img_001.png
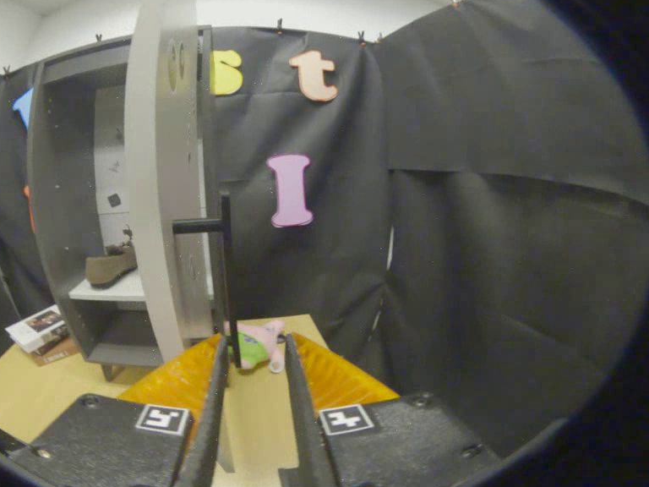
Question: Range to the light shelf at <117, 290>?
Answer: ~45.7 cm

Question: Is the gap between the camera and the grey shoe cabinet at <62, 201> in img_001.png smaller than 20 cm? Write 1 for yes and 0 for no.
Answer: 0

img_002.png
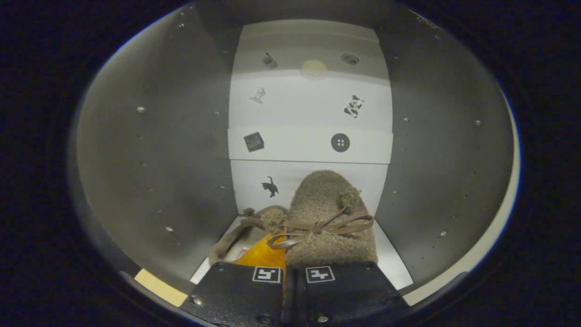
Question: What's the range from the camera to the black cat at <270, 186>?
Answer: ~30.4 cm

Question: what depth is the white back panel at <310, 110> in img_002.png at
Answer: ~26.4 cm

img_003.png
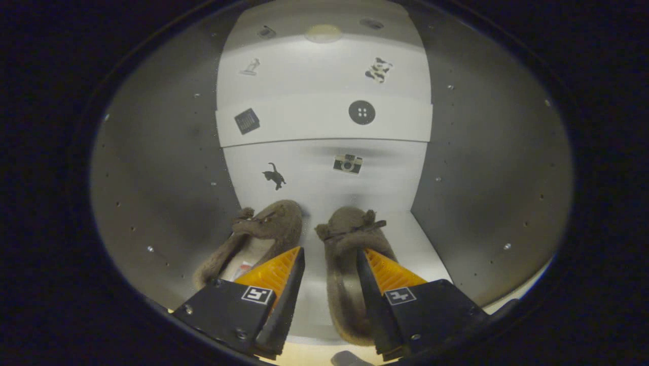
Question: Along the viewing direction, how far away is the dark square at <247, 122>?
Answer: ~20.1 cm

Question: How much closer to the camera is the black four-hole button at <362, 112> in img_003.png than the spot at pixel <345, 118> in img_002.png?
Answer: 6.0 cm

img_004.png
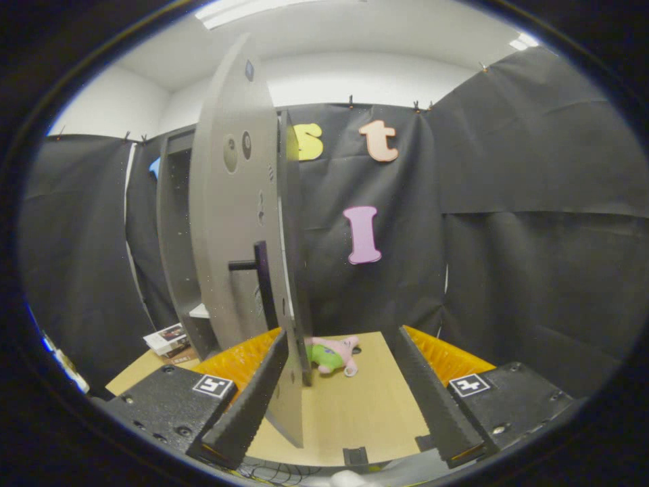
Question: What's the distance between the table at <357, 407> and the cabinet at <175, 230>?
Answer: ~82.7 cm

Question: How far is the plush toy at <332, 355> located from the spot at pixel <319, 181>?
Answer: ~86.6 cm

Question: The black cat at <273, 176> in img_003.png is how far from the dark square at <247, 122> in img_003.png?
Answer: ~10.7 cm

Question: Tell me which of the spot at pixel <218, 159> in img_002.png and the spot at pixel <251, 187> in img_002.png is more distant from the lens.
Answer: the spot at pixel <251, 187> in img_002.png

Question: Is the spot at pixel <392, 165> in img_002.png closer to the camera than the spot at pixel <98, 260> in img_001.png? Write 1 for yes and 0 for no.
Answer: 1

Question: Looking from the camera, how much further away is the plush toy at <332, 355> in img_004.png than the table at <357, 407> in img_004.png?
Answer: ~17.6 cm

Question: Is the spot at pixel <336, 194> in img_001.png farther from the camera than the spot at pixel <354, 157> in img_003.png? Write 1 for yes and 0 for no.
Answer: 1

